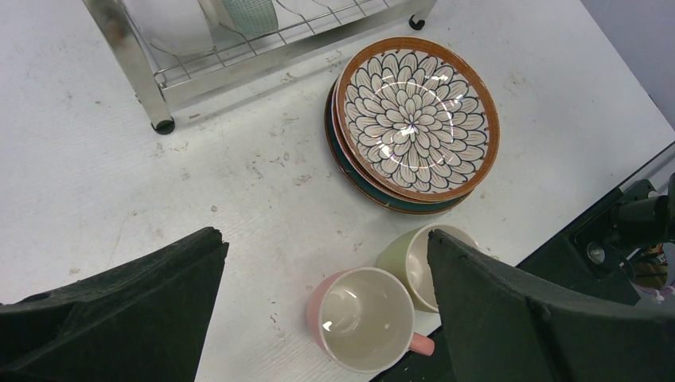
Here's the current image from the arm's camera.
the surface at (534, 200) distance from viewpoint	0.480 m
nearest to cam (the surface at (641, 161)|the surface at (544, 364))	the surface at (544, 364)
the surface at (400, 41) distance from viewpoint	0.417 m
